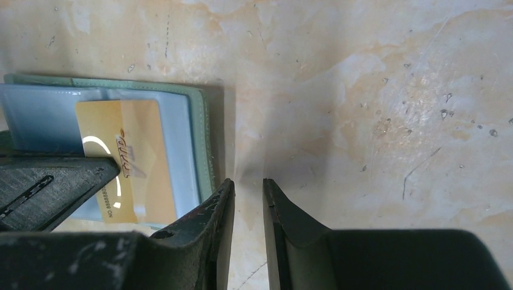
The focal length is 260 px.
The straight-line distance between the gripper tips and the gold credit card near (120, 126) is 3.4 inches.
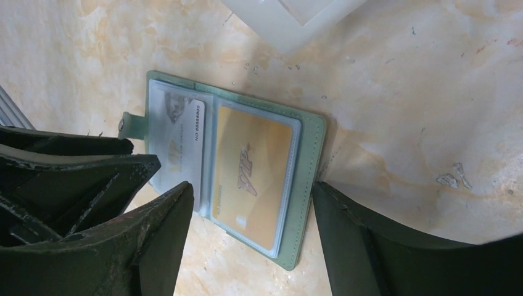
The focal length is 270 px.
The straight-line distance between the gripper tips and the card holder near (251, 172) is 1.1 inches.
